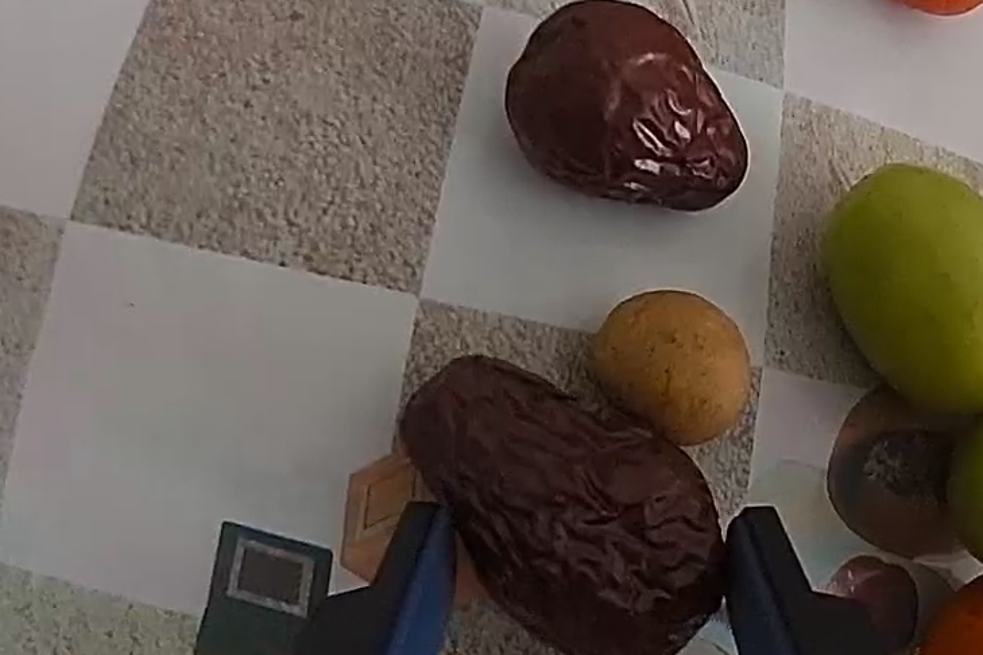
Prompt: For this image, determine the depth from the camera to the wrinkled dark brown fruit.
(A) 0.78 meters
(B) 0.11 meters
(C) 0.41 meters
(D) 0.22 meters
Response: B

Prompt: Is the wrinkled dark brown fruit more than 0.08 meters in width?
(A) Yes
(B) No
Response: B

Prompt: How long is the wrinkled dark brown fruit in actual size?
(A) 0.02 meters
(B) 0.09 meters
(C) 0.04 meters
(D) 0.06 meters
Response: D

